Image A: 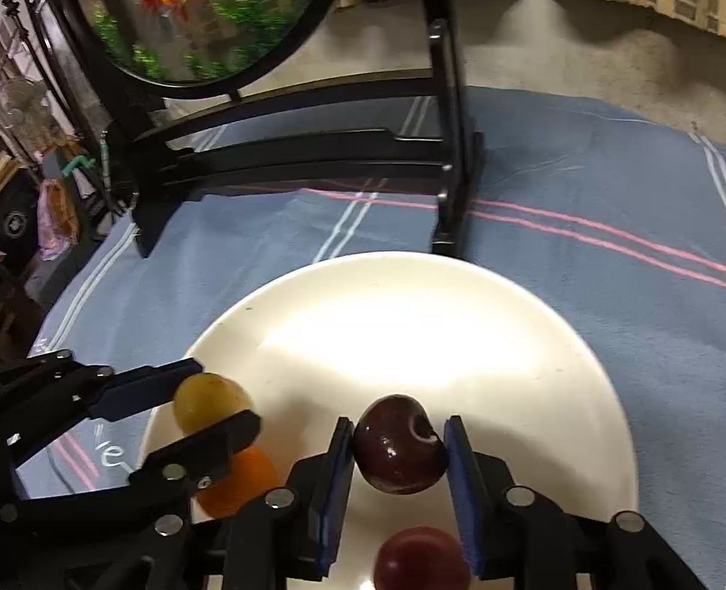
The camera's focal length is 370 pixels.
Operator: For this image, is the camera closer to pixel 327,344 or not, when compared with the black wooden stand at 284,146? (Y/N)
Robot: Y.
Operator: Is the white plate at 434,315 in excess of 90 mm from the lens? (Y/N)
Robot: Y.
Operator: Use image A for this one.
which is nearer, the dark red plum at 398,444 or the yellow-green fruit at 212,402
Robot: The dark red plum.
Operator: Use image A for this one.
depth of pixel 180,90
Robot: 255 mm.
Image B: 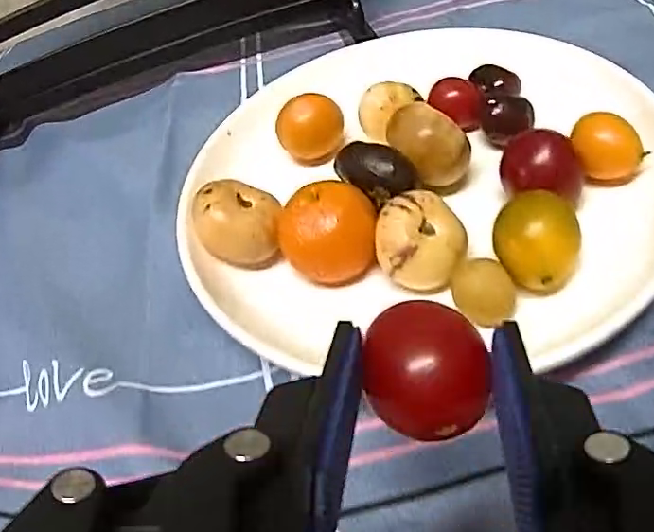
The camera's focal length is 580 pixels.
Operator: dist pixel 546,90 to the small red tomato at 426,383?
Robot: 256 mm.
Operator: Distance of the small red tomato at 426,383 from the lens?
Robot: 115 mm.
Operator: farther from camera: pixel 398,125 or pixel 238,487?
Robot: Pixel 398,125.
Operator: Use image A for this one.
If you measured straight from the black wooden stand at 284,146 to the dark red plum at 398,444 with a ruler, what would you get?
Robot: 265 mm.
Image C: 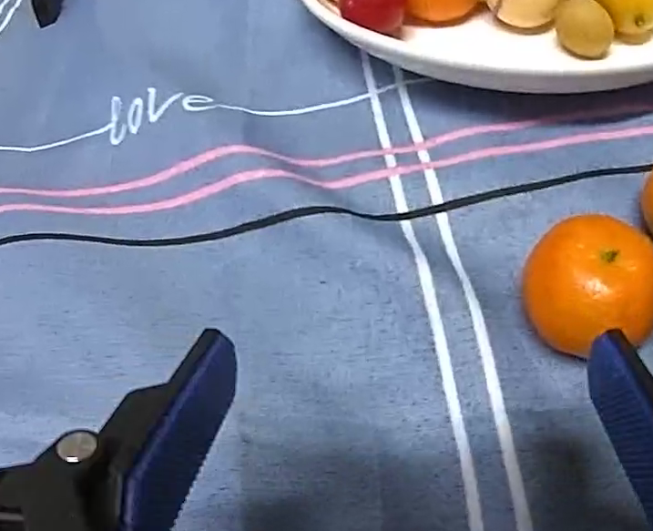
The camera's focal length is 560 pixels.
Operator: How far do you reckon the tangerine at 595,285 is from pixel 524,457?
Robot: 53 mm.
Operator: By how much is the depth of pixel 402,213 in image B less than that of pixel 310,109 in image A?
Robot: 186 mm.
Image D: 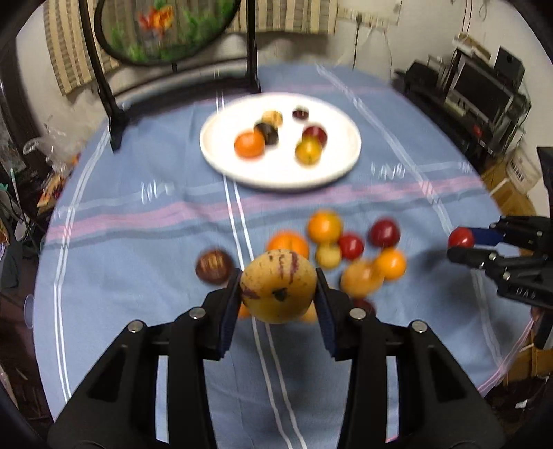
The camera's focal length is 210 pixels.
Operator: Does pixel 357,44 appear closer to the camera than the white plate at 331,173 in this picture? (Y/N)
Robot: N.
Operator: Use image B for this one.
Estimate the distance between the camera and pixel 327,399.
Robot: 97 mm.
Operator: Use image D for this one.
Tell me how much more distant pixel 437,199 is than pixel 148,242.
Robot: 45 mm.
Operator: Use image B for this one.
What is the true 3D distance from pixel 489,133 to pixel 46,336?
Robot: 262 mm.
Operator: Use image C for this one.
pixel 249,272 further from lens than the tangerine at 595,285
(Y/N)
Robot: Y.
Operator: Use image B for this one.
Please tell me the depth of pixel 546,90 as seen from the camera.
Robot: 311 mm.
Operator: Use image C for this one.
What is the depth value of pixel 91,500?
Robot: 75 mm.
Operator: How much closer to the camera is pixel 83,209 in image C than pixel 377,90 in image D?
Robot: 226 mm.
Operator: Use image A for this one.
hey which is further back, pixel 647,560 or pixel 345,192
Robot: Pixel 345,192.
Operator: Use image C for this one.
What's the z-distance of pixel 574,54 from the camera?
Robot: 218 mm.
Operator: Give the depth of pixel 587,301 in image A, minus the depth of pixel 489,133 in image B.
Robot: -113 mm.
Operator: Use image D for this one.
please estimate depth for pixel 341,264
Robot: 226 mm.
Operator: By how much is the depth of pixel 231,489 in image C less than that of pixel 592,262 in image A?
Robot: 34 mm.
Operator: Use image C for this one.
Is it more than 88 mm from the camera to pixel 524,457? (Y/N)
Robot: Y.
